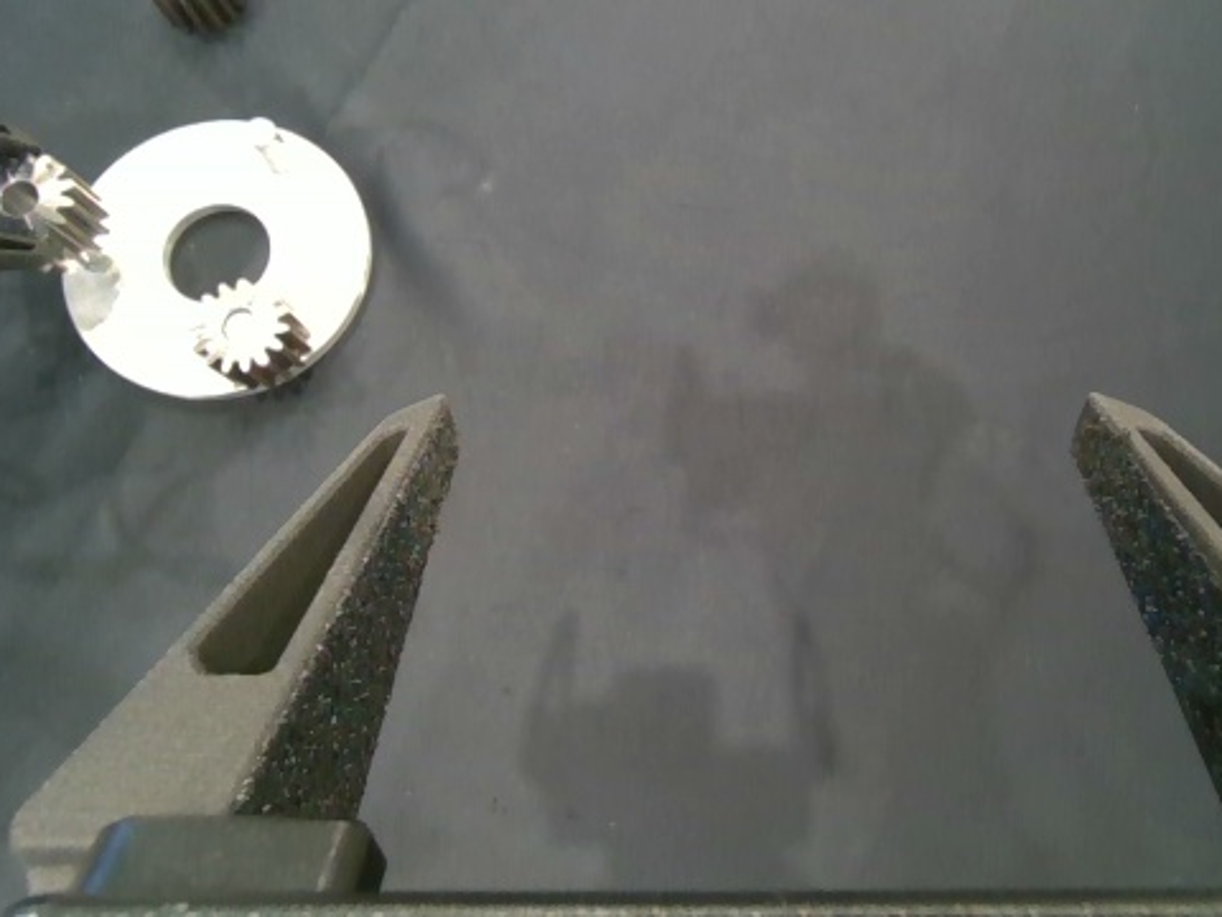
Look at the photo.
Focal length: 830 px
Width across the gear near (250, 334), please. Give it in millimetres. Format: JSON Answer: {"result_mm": 47}
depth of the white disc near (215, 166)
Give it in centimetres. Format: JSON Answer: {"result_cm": 38.5}
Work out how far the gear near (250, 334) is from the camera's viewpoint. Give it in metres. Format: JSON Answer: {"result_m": 0.356}
